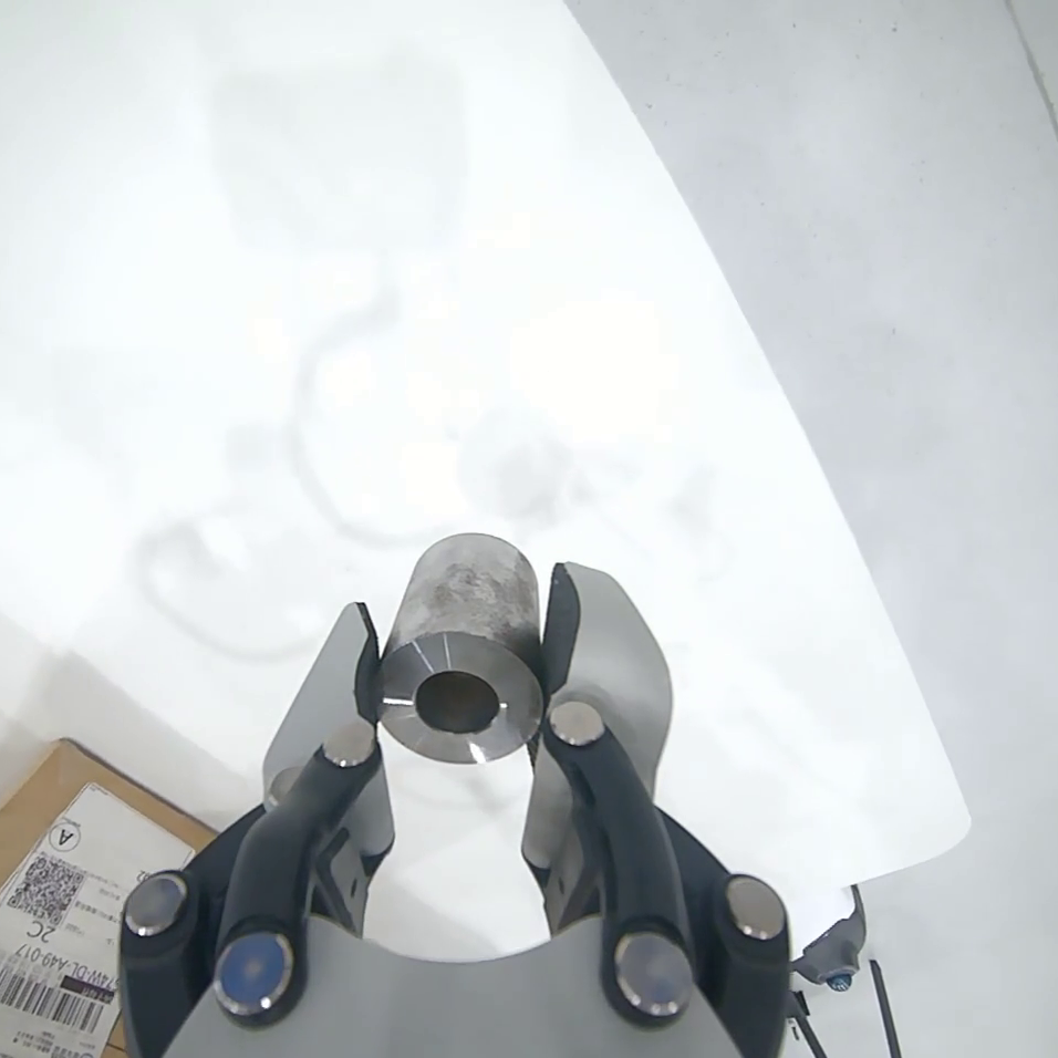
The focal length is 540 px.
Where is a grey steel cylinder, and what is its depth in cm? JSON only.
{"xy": [463, 667], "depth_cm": 10.8}
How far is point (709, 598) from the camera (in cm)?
21.5
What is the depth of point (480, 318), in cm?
16.5
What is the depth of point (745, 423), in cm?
17.6
